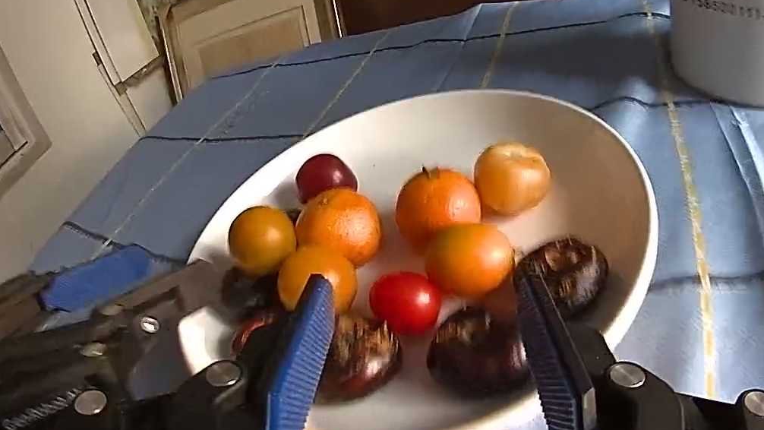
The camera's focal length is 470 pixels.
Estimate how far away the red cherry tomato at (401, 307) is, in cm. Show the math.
True span ≈ 2.7 cm
Edges: (386, 325), (428, 277)
Apparent span = √((428 − 386)² + (325 − 277)²) = 64 px
Distance = focal length × true span ÷ apparent span = 470 × 2.7 ÷ 64 = 19.8 cm
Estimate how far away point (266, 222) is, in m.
0.22
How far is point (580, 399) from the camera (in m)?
0.07
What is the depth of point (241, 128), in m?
0.47
